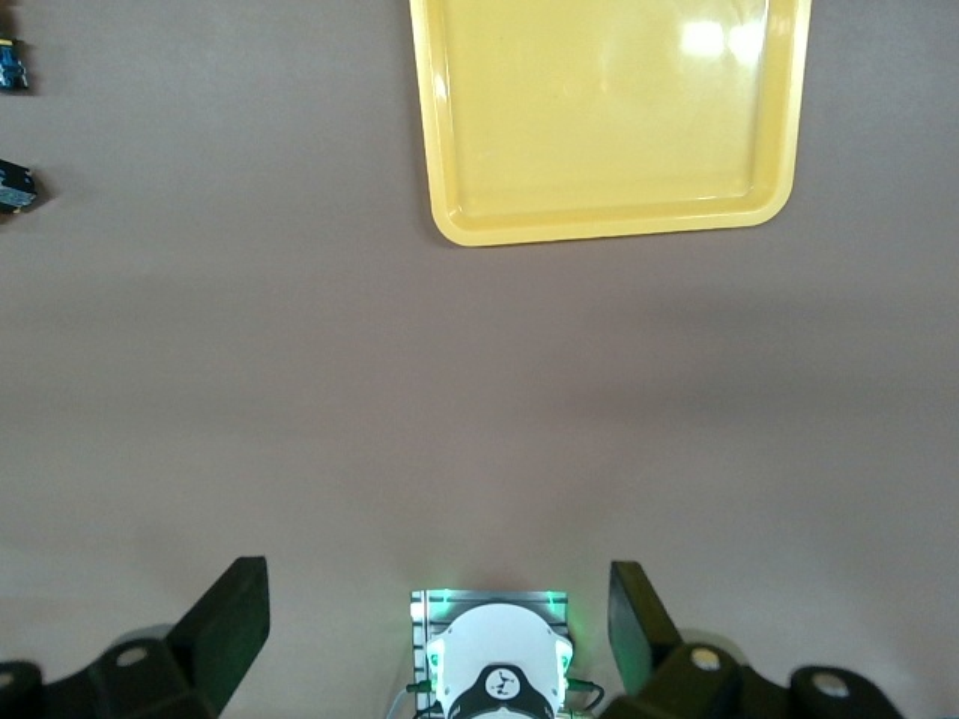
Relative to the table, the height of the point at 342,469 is 0in.
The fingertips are 17in off the table.
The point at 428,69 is 1in above the table.
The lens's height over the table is 23in.
